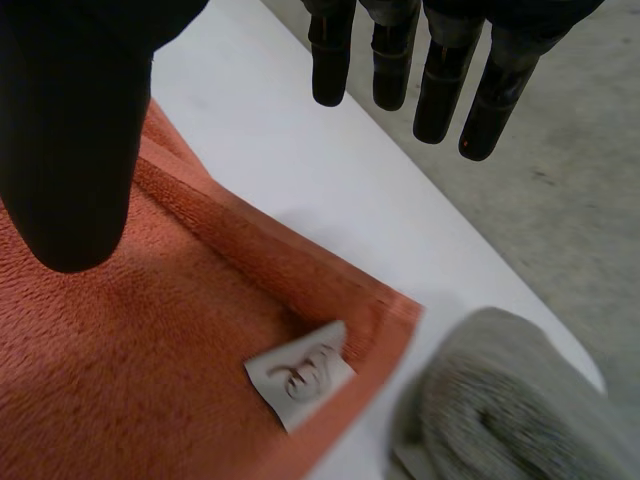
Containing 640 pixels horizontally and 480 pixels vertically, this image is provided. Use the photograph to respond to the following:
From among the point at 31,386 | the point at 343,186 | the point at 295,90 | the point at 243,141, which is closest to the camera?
the point at 31,386

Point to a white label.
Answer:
(299, 376)

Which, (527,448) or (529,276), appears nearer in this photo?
(527,448)

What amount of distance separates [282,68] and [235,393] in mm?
421

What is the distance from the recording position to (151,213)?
197mm

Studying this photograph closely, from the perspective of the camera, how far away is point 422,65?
54.7cm

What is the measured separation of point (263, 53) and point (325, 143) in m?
0.160

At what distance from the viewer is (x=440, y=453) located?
0.159 metres

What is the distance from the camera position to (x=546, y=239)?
0.516 m

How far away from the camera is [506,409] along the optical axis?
0.146 meters

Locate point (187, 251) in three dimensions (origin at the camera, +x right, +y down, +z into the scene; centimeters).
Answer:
(-6.4, 0.7, 19.5)

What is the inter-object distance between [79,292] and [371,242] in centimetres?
22.7

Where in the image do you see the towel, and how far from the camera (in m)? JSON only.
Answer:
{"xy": [119, 369], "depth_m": 0.142}

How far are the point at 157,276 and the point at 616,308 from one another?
1.818ft

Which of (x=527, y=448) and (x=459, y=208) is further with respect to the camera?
(x=459, y=208)

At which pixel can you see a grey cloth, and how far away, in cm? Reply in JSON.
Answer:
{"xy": [500, 409], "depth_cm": 14.6}

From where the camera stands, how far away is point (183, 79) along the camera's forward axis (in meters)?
0.314

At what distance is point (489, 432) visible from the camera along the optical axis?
14.8 cm

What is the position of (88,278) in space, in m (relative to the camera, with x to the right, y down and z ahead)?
(-0.092, 0.017, 0.158)

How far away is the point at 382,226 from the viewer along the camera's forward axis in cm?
36.5
